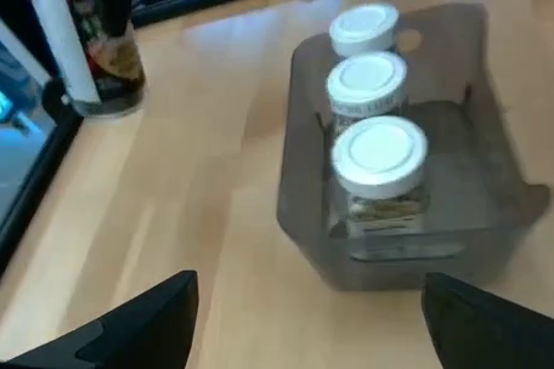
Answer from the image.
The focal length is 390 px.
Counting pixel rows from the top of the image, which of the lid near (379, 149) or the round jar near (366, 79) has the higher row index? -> the lid
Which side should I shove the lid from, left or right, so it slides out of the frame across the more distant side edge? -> right
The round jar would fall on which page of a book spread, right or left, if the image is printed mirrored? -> left
